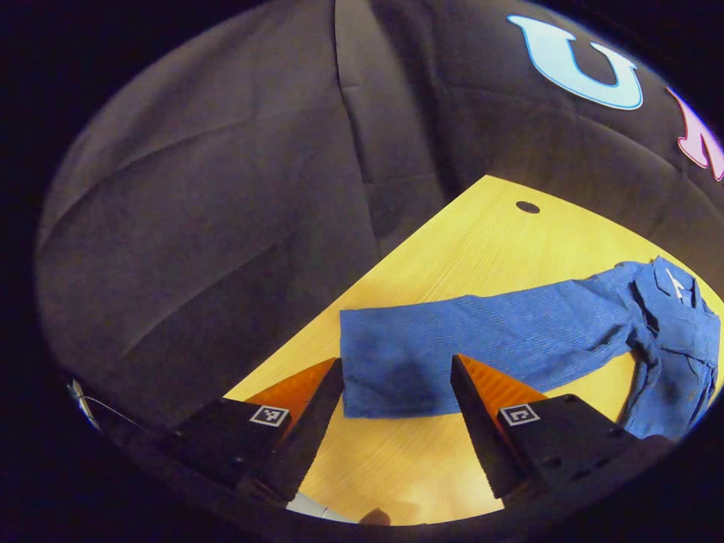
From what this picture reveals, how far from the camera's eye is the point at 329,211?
650mm

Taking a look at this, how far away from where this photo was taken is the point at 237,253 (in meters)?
0.540

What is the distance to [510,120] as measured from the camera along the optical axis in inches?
14.45

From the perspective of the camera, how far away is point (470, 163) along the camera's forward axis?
0.539 metres

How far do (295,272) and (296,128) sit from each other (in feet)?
1.440

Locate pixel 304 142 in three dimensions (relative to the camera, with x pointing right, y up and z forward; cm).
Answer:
(-15.1, 35.4, 49.8)

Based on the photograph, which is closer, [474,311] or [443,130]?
[474,311]

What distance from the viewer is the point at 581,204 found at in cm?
38.0

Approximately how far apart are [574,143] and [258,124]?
698 millimetres

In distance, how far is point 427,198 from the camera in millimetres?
726

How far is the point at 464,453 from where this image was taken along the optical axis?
0.123 meters

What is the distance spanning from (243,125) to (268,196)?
212 mm

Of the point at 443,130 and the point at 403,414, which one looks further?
the point at 443,130

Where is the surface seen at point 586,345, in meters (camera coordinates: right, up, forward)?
(0.230, -0.087, 0.157)

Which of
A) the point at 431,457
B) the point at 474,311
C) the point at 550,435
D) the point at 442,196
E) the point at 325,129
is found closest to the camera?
the point at 550,435

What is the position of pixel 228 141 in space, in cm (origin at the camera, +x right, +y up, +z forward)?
(-30.3, 31.7, 39.1)

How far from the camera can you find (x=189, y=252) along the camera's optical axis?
17.78 inches

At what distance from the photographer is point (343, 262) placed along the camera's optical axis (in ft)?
2.520

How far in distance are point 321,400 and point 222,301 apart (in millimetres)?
566

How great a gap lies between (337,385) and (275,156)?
1.804 ft

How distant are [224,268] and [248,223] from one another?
0.136 m

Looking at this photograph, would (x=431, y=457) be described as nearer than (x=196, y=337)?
Yes

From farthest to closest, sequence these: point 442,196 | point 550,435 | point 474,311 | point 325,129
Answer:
point 442,196, point 325,129, point 474,311, point 550,435
